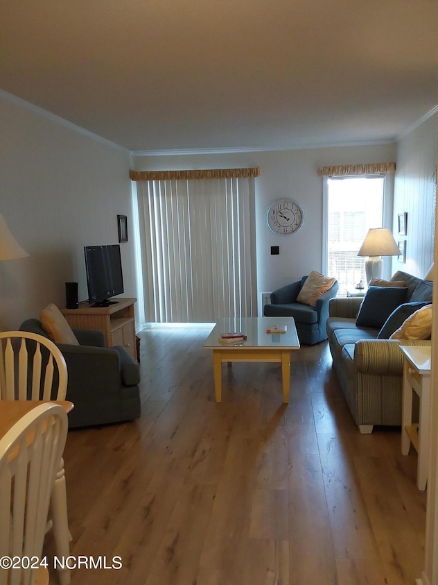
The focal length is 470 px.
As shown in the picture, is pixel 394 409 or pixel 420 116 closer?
pixel 394 409

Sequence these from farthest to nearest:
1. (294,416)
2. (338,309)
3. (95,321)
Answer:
1. (338,309)
2. (95,321)
3. (294,416)

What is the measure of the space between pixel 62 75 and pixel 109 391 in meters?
2.28

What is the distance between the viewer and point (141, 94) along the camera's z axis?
3.81m

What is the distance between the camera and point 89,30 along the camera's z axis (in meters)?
2.61

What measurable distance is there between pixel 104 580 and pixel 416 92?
419 cm

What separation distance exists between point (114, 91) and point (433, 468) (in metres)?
3.38

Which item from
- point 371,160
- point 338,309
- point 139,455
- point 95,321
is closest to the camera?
point 139,455

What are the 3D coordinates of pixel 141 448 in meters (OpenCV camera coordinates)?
(-0.52, 1.05, 3.15)

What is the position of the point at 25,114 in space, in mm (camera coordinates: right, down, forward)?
(-1633, -1507, 3980)

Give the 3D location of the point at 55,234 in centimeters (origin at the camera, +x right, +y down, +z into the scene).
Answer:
(-154, -54, 440)

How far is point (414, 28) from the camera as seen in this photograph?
108 inches

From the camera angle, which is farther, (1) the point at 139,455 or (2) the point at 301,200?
(2) the point at 301,200

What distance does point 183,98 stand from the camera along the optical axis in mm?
3957

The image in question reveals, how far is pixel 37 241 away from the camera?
4.09m

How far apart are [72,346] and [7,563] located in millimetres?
2303

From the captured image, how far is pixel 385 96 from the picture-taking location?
412 cm

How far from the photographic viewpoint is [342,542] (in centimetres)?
217

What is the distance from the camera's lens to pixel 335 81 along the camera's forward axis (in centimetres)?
364

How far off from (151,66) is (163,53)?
248 mm

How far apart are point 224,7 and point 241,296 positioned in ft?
15.3

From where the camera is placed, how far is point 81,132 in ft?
16.5

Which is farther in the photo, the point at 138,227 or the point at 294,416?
the point at 138,227
